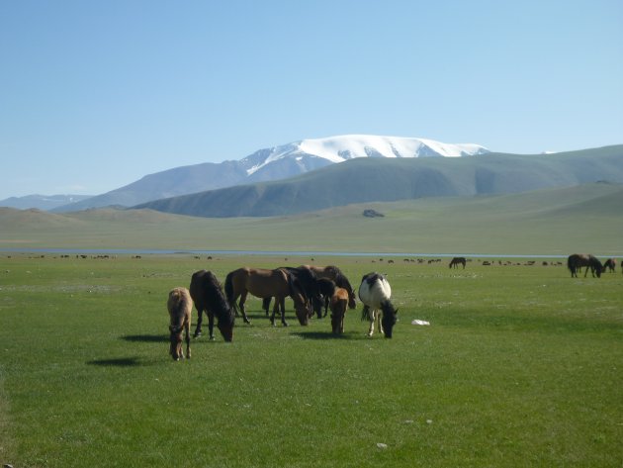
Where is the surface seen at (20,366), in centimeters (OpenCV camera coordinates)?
(-597, 272, 1318)

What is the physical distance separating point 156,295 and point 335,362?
16.3 meters

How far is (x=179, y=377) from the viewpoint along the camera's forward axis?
12.2 metres

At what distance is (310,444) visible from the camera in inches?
338

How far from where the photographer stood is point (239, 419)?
380 inches

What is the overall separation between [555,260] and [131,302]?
158ft

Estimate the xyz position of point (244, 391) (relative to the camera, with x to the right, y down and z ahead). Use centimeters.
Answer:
(-116, 274, 1120)

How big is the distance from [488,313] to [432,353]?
328 inches

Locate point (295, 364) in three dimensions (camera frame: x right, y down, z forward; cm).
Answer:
(-34, 270, 1330)

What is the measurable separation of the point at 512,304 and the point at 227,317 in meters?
12.6

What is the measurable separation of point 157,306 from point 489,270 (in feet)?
95.8

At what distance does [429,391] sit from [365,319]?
409 inches

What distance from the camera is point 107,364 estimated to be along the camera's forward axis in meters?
13.4

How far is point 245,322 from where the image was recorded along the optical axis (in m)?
20.2

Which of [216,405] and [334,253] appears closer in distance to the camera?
[216,405]

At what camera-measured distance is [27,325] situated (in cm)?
1878

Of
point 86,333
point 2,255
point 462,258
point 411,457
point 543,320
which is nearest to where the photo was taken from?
point 411,457

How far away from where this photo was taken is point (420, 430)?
910 cm

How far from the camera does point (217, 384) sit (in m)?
11.7

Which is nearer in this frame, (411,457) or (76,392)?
(411,457)

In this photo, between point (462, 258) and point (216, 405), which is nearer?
point (216, 405)

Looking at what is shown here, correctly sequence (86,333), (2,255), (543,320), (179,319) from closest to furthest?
(179,319) < (86,333) < (543,320) < (2,255)

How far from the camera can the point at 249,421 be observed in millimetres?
9562
